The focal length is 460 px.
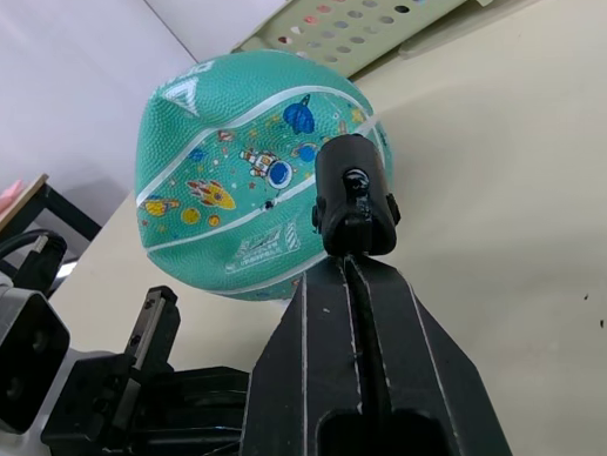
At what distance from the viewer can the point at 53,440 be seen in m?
0.166

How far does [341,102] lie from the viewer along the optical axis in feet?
0.815

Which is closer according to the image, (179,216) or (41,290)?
(41,290)

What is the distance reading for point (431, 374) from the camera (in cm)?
6.2

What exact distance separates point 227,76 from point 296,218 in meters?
0.088

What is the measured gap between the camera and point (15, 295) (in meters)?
0.165

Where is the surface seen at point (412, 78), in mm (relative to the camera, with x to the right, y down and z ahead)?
(105, -144, 448)

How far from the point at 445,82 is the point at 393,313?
0.381 metres

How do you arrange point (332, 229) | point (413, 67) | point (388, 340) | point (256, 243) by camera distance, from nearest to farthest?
1. point (388, 340)
2. point (332, 229)
3. point (256, 243)
4. point (413, 67)

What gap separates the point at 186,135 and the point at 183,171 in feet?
0.074

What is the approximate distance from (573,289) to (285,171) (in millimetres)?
165

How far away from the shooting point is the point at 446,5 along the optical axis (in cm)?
44.0

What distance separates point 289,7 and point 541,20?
0.760 feet

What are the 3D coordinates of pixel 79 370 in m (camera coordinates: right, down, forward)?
(-0.091, 0.058, 0.184)

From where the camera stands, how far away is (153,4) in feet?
3.026

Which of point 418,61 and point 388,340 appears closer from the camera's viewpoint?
point 388,340

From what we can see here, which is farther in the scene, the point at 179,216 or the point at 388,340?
the point at 179,216

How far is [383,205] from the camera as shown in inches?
3.84

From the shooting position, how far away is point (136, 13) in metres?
0.961

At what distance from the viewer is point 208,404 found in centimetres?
17.4

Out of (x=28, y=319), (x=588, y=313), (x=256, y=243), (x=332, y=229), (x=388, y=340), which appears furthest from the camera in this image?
(x=256, y=243)

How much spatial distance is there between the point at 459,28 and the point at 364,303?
1.438ft

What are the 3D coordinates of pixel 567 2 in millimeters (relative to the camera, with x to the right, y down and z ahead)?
(211, -179, 371)
